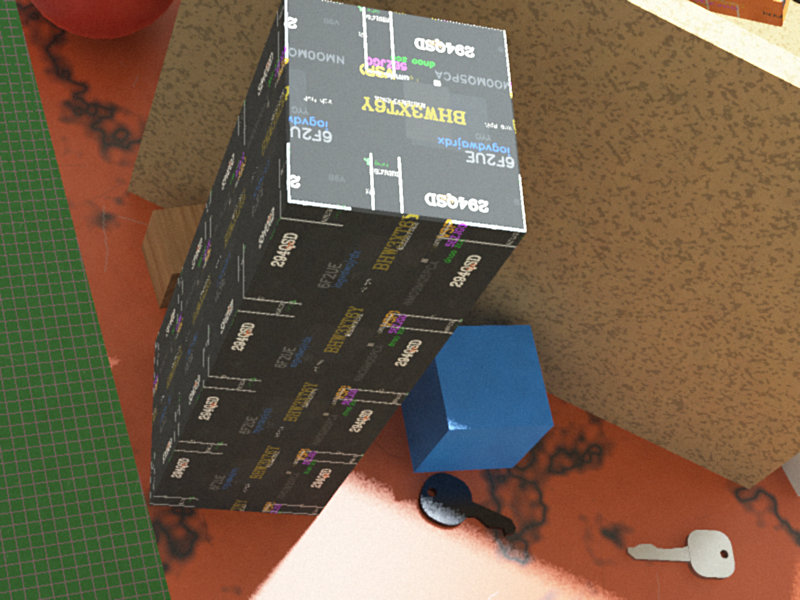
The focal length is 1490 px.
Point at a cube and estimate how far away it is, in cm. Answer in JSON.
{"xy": [478, 402], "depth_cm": 58.1}
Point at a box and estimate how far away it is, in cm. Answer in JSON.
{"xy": [332, 253], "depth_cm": 40.8}
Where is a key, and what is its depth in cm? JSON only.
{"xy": [457, 505], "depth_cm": 60.4}
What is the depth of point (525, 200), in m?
0.551
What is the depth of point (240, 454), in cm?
52.8
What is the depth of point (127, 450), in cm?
136.0
